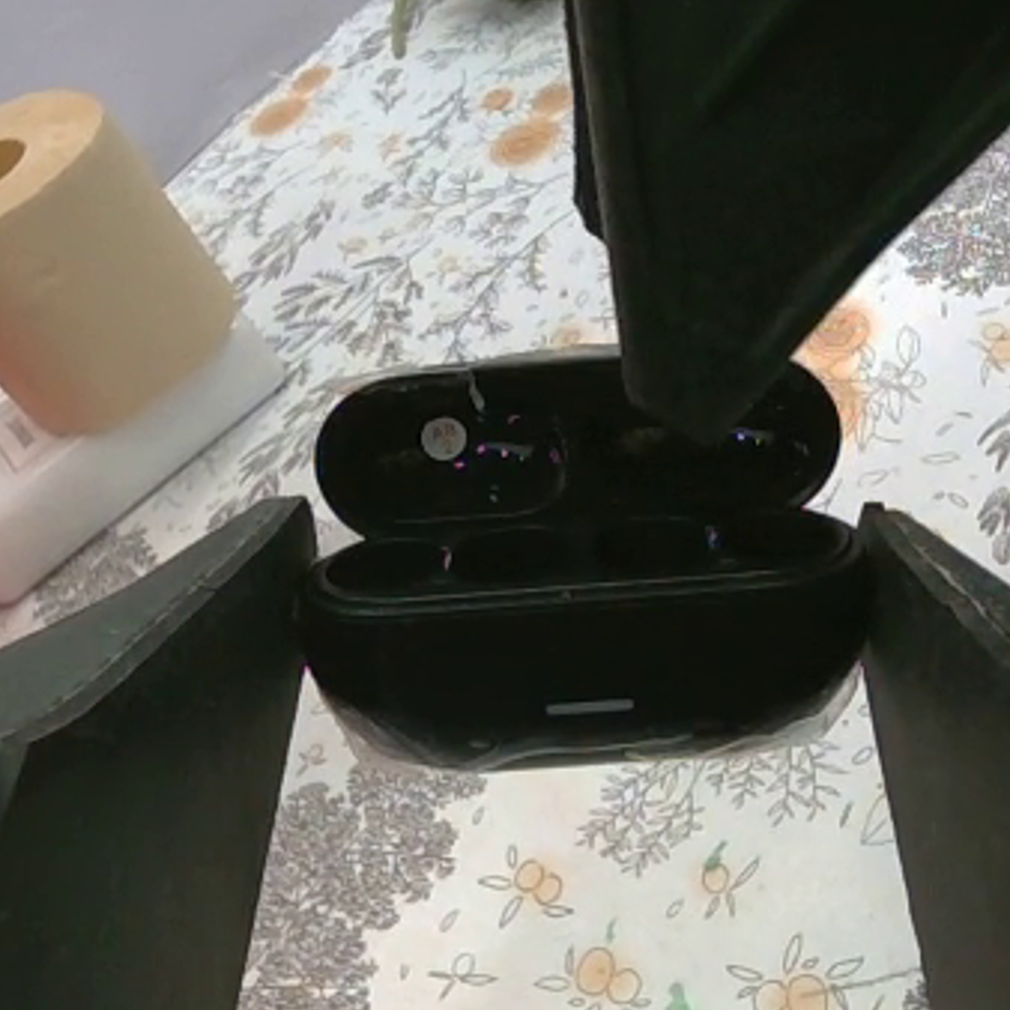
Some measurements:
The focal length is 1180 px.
Measure the width of the small black charging case from the image. Use inches. Tell me briefly.

Something like 2.5 inches.

